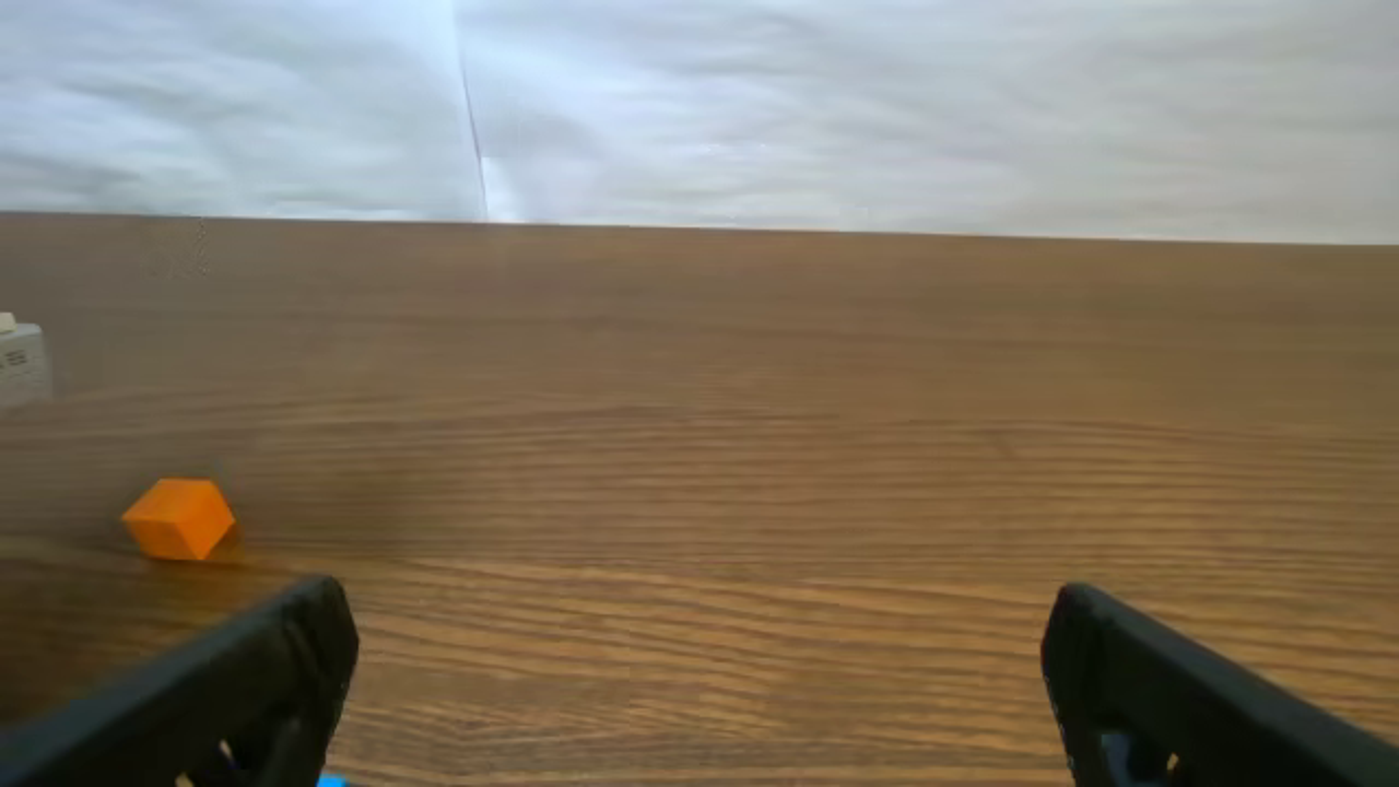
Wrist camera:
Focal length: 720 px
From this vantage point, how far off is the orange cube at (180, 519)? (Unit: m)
It's roughly 0.316m from the lens.
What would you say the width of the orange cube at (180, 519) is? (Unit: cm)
Close to 4.2cm.
